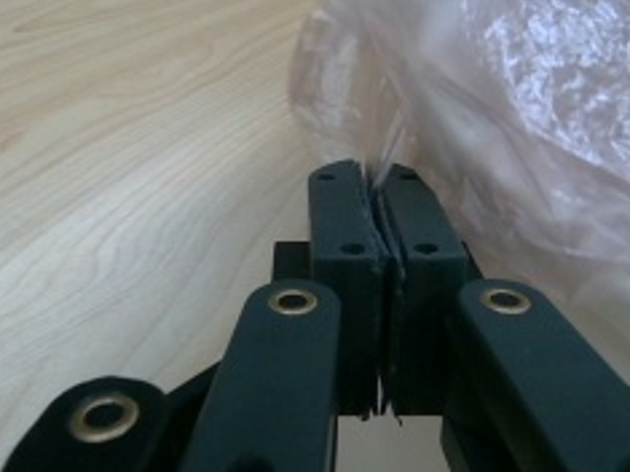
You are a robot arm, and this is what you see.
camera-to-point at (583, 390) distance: 2.4 inches.
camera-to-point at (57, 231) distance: 9.3 inches.
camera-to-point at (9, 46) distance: 11.3 inches.
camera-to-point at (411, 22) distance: 4.5 inches.
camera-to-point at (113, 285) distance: 9.0 inches.
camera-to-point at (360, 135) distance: 5.6 inches.
